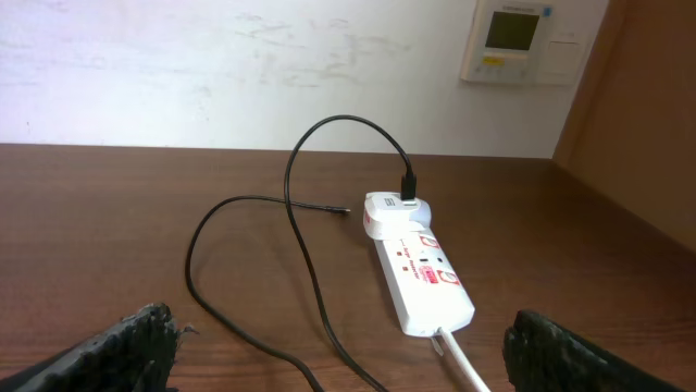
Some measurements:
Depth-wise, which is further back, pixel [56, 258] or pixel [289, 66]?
pixel [289, 66]
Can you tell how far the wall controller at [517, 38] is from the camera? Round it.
0.57 m
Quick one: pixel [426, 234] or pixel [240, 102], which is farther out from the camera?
pixel [240, 102]
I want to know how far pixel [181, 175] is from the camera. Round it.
0.51 m
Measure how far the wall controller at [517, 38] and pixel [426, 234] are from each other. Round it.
0.40 m
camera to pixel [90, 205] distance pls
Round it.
0.42 m
